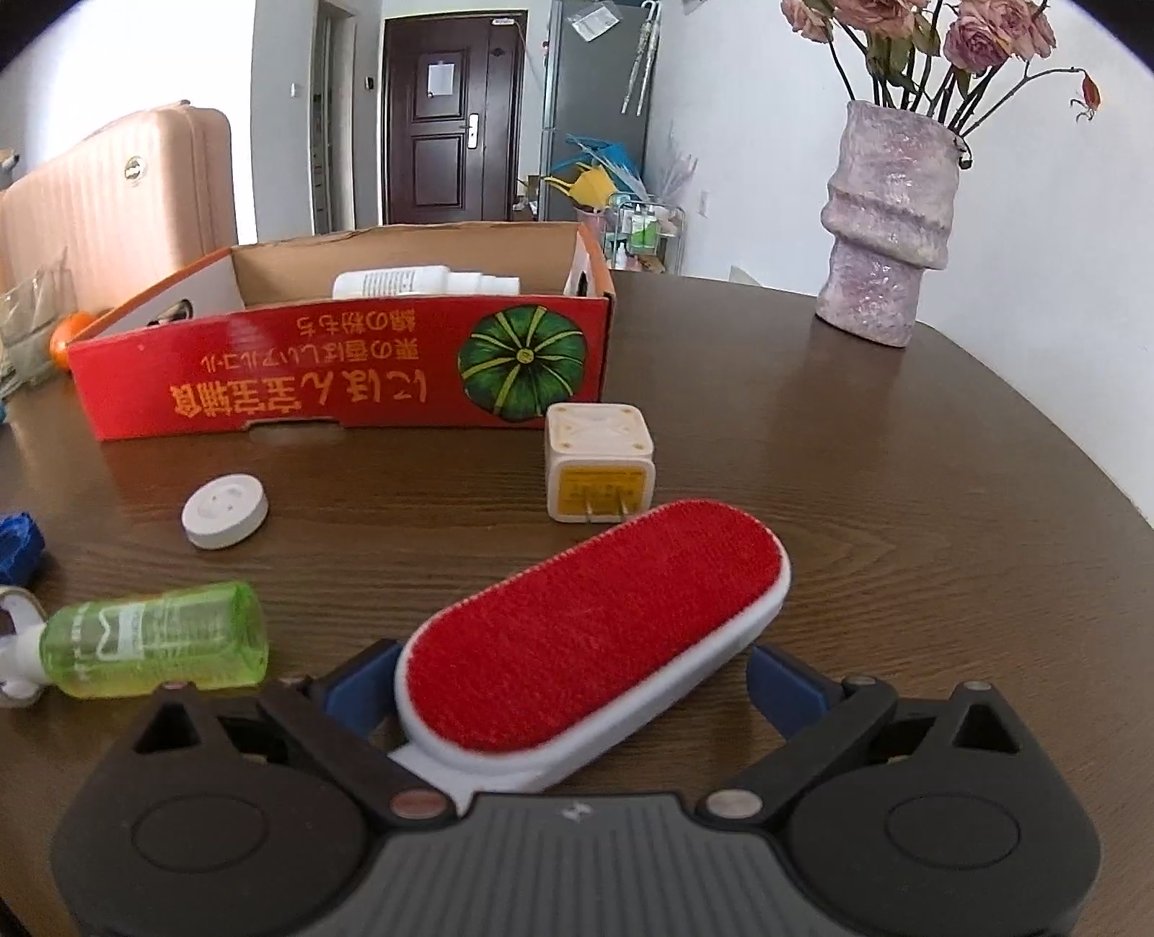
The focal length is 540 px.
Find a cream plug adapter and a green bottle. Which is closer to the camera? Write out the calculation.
Cream plug adapter: at (596, 461), depth ≈ 19.5 cm
Green bottle: at (154, 638), depth ≈ 11.8 cm
Comparison: 11.8 < 19.5
Closer to the camera: green bottle
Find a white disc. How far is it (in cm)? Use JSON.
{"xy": [224, 511], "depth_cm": 19.1}
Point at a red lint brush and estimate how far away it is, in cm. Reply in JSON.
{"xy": [591, 623], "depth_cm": 12.8}
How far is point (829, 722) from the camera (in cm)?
7.4
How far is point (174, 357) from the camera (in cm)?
21.4
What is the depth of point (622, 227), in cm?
172.6
